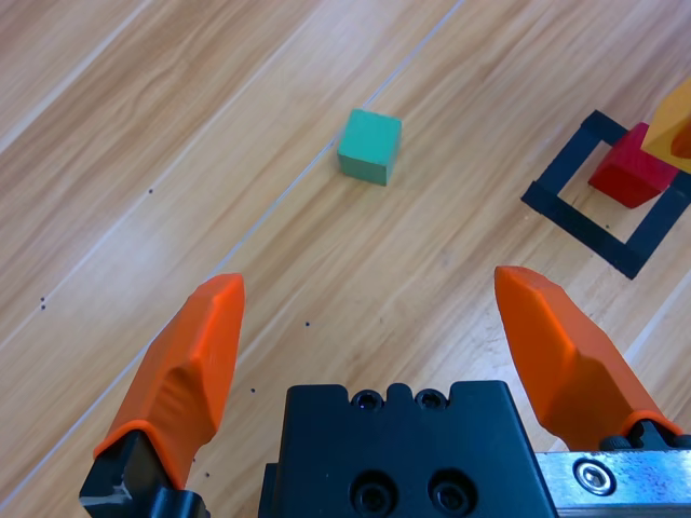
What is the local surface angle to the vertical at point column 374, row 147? 89°
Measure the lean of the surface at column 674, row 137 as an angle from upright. 10°
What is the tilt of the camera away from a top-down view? 13°
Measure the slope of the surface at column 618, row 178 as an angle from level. 90°
